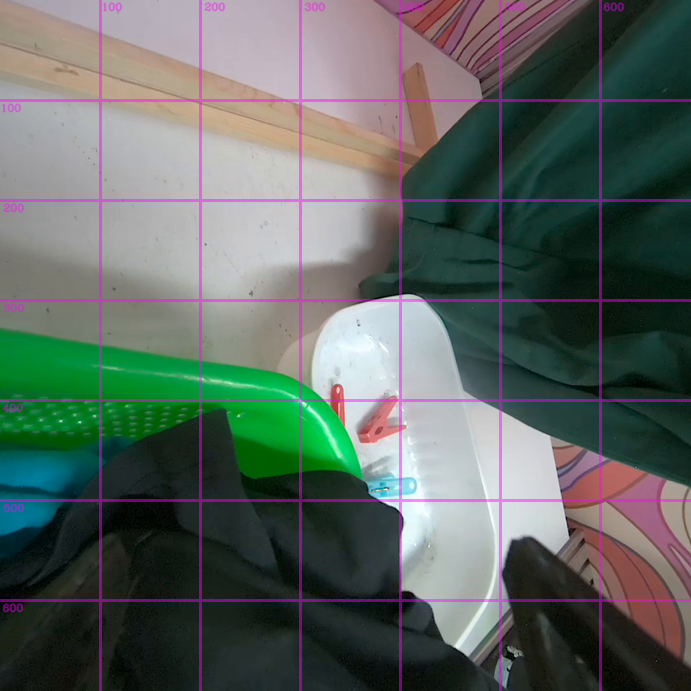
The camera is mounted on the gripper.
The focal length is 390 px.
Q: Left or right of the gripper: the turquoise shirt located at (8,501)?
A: Hmm, left.
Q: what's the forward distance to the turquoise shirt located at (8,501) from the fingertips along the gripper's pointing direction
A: Approx. 4.8 cm.
